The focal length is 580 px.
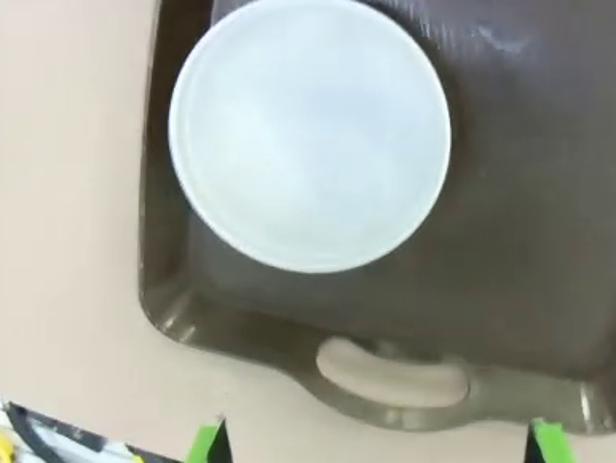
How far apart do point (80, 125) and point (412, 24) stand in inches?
7.28

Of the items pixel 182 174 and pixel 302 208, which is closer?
pixel 182 174

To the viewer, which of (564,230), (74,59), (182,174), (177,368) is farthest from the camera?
(177,368)

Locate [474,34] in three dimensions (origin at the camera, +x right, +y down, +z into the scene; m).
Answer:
(0.073, -0.089, 0.242)

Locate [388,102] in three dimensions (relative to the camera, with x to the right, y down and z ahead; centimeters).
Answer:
(3.6, -5.9, 25.9)

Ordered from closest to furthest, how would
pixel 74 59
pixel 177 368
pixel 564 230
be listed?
pixel 564 230 → pixel 74 59 → pixel 177 368

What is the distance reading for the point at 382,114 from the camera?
0.26m

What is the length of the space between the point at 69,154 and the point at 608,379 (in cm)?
33.2

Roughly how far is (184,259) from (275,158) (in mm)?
88

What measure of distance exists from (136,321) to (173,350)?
2.9 centimetres

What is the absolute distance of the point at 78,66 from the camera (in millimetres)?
291

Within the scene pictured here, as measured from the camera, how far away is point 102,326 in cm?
35.2

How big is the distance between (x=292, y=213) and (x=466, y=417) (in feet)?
0.47

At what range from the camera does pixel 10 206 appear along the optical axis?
1.101 ft

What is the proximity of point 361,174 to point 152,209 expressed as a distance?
0.11 meters

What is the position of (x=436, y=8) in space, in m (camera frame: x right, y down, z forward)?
(0.055, -0.100, 0.241)

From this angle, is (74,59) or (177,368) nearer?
(74,59)

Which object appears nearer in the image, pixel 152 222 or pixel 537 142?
pixel 537 142

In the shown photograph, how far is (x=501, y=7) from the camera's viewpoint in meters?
0.23

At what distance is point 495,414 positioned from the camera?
28.8 centimetres

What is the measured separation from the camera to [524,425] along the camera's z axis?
316mm

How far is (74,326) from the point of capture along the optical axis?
0.36m

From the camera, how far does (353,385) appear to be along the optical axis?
30.6 centimetres
